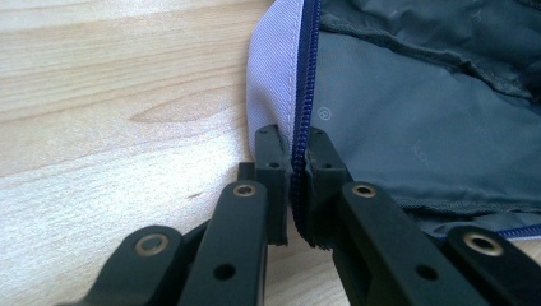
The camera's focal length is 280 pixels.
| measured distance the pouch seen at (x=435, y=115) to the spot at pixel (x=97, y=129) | 6.3 inches. |
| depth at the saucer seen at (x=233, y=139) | Saucer not found. |
